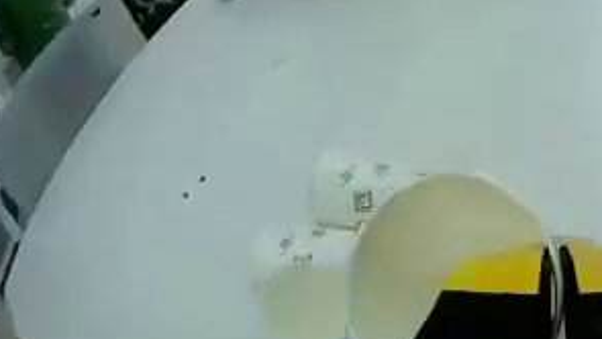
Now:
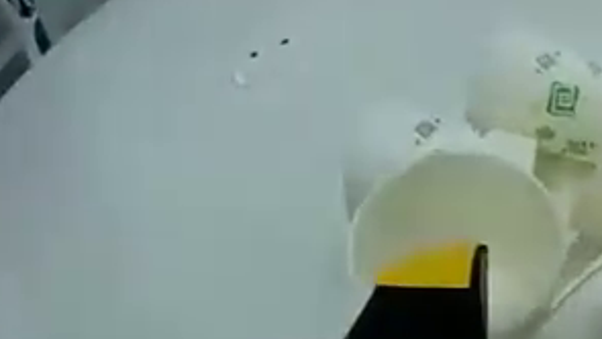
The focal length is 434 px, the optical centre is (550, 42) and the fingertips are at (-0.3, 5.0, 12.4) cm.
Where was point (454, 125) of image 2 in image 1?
[302, 236]
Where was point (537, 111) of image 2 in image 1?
[350, 213]
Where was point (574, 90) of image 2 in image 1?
[368, 194]
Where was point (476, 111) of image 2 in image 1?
[318, 219]
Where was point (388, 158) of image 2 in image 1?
[271, 268]
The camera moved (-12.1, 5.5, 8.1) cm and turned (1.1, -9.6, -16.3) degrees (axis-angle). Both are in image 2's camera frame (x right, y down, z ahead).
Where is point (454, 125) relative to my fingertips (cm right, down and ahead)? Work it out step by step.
Match in image 1: (302, 236)
Lens distortion: too large to triangulate
Depth by eye ≈ 20.0 cm
Right of the camera ≈ -4.6 cm
Down from the camera ≈ 4.0 cm
Offset = (right, down, depth) − fingertips = (-4.6, 4.0, 20.0) − (-0.3, 5.0, 12.4) = (-4.3, -1.0, 7.6) cm
Would closing now pinch that exact spot? no
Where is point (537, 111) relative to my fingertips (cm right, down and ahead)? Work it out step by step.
Match in image 1: (350, 213)
Lens distortion: too large to triangulate
Depth by eye ≈ 21.9 cm
Right of the camera = (x − centre x) × depth ÷ focal length = (537 − 550) × 21.9 ÷ 434 = -0.7 cm
Down from the camera = (y − centre y) × depth ÷ focal length = (111 − 42) × 21.9 ÷ 434 = 3.5 cm
Offset = (right, down, depth) − fingertips = (-0.7, 3.5, 21.9) − (-0.3, 5.0, 12.4) = (-0.4, -1.5, 9.5) cm
Would closing now pinch that exact spot? no
